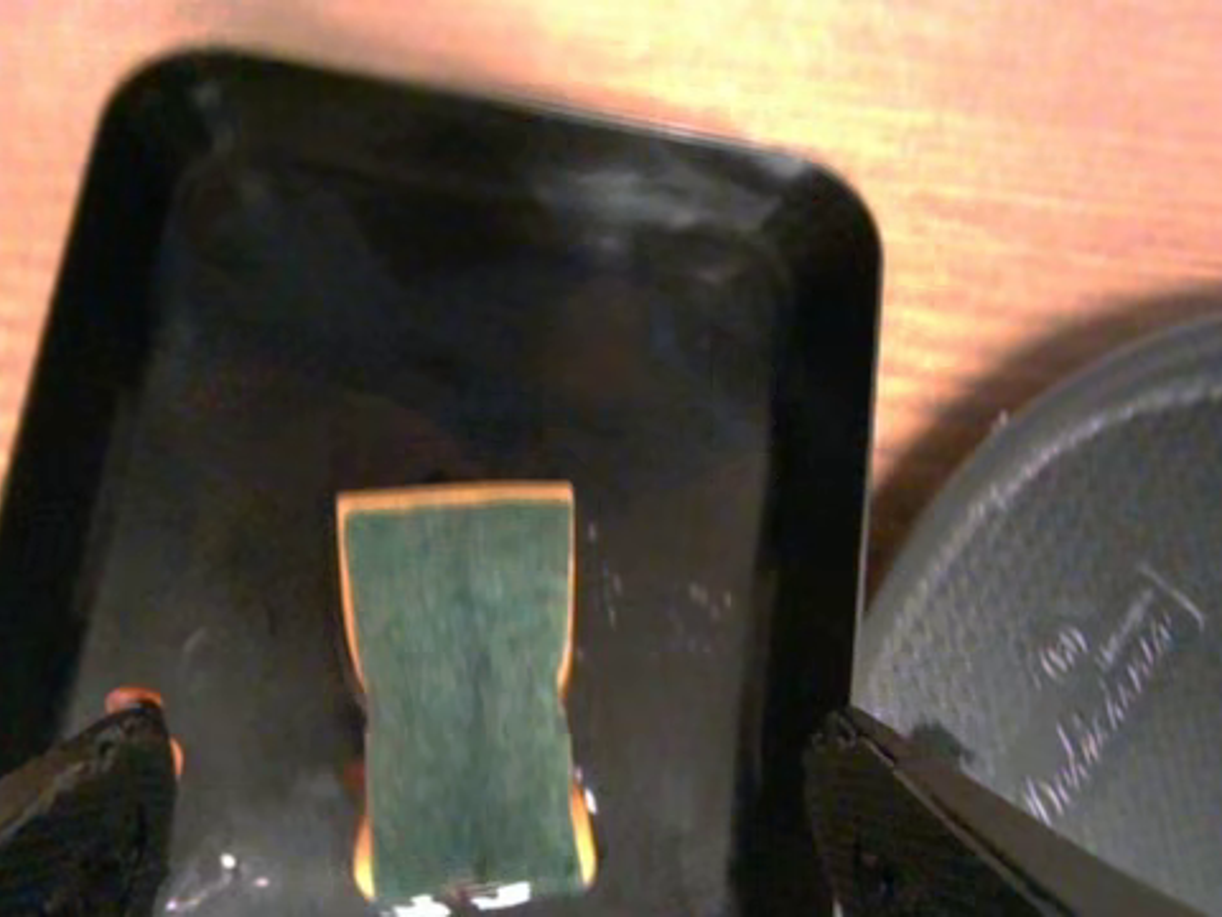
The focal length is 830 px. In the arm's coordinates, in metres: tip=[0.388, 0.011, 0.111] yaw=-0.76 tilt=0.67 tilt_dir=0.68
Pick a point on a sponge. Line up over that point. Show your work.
Sponge: pixel (464, 673)
Where the gripper would land: (444, 694)
Error right in the image ≈ 0.004 m
Error up in the image ≈ 0.005 m
Image right, in the arm's axes = (cos(yaw), sin(yaw)) = (cos(-0.76), sin(-0.76)) = (0.725, -0.689)
Image up, in the arm's axes = (-sin(yaw), cos(yaw)) = (0.689, 0.725)
Move = error right × image right + error up × image up = 0.004 × (0.725, -0.689) + 0.005 × (0.689, 0.725) = (0.006, 0.001) m
New position = tip + move = (0.388, 0.011) + (0.006, 0.001) = (0.394, 0.012) m
Distance to move = √(0.006² + 0.001²) = 0.006 m
Lined up before moving (within 0.02 m)? 0.006 < 0.02, so yes
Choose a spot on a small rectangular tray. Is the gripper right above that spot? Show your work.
Small rectangular tray: pixel (184, 383)
Where the gripper would land: (444, 694)
Error right in the image ≈ -0.069 m
Error up in the image ≈ 0.077 m
Image right, in the arm's axes = (cos(yaw), sin(yaw)) = (cos(-0.76), sin(-0.76)) = (0.725, -0.689)
Image up, in the arm's axes = (-sin(yaw), cos(yaw)) = (0.689, 0.725)
Move = error right × image right + error up × image up = -0.069 × (0.725, -0.689) + 0.077 × (0.689, 0.725) = (0.003, 0.103) m
New position = tip + move = (0.388, 0.011) + (0.003, 0.103) = (0.391, 0.114) m
Distance to move = √(0.003² + 0.103²) = 0.103 m
Lined up (within 0.02 m)? 0.103 ≥ 0.02, so no
